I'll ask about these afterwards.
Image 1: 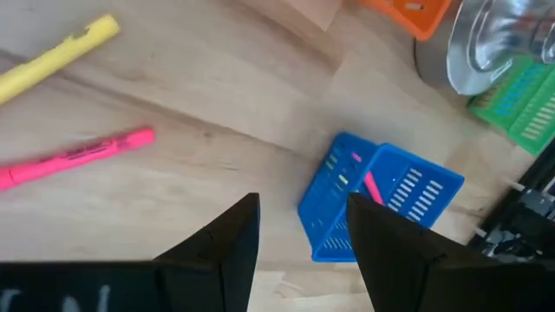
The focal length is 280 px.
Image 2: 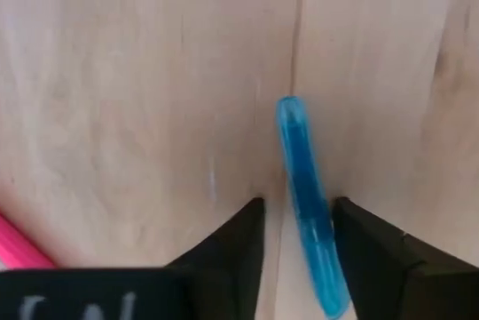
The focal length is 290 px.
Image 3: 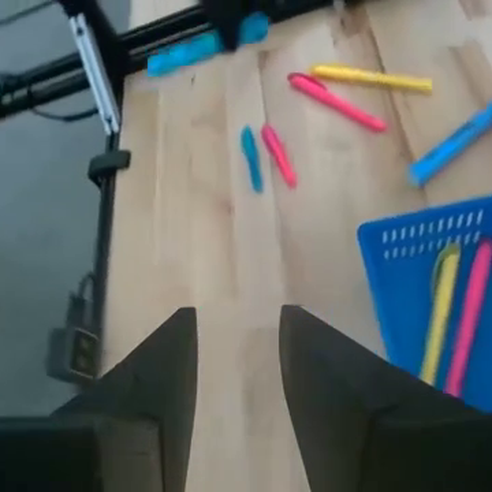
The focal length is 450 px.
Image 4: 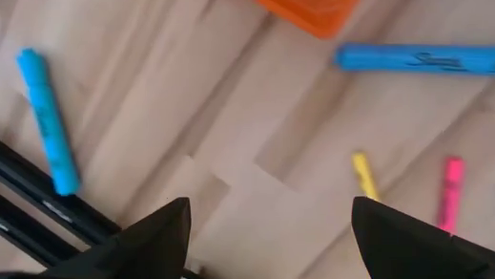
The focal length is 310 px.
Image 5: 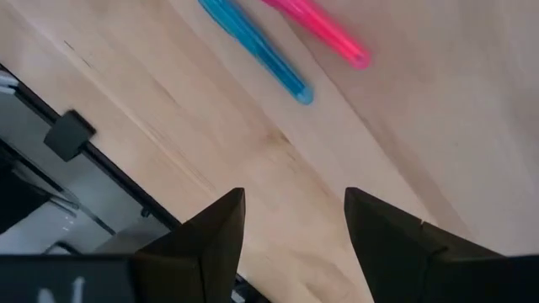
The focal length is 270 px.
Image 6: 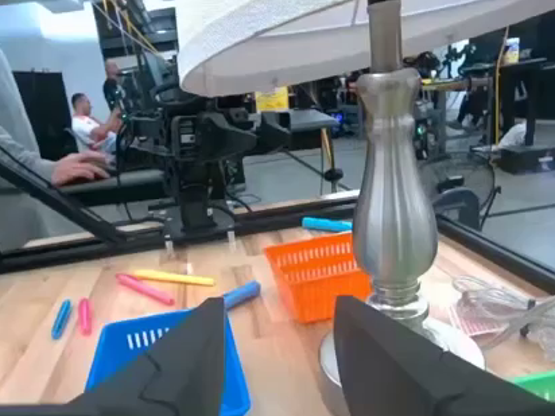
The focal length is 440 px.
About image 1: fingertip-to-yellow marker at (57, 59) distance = 14 centimeters.
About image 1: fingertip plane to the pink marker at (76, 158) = 6 centimeters.
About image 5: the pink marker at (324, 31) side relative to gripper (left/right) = Right.
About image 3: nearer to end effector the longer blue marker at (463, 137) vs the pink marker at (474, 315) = The pink marker.
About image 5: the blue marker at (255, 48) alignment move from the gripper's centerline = 2 centimeters to the left, 6 centimeters up.
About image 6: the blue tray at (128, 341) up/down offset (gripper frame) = 17 centimeters down.
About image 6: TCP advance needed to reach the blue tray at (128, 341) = 25 centimeters.
